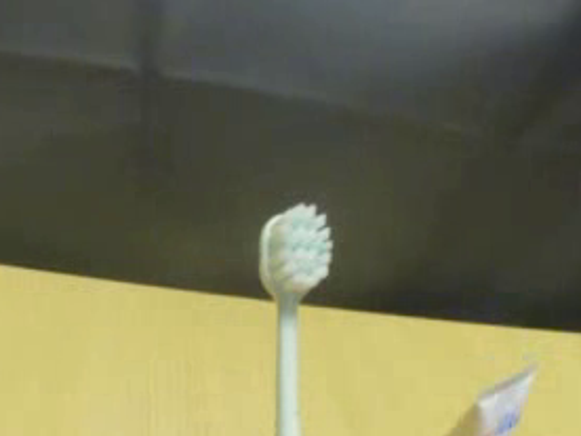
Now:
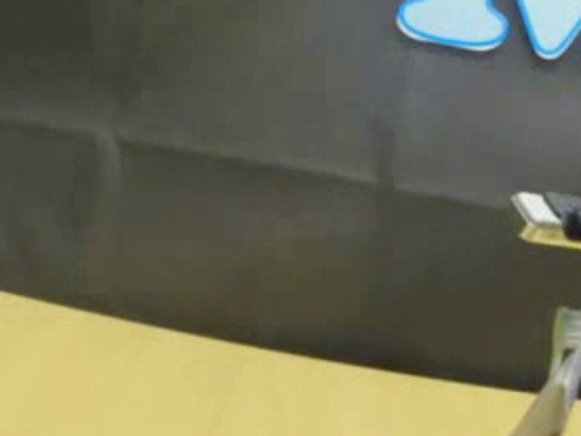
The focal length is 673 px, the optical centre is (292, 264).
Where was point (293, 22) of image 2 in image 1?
out of view
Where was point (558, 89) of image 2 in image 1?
out of view
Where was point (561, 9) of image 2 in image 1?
out of view
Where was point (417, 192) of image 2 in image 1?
[188, 83]
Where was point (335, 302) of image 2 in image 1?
[101, 211]
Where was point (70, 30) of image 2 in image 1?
out of view
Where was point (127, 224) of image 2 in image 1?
out of view
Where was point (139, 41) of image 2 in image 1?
out of view
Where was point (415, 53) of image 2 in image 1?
out of view
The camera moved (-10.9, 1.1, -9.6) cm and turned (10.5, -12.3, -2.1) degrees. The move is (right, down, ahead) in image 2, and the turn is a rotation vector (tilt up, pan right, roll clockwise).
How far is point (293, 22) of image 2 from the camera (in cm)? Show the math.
Match in image 1: out of view, so can't triangulate
Estimated depth ≈ 79.2 cm
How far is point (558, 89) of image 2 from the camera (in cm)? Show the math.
Match in image 1: out of view, so can't triangulate
Estimated depth ≈ 80.2 cm
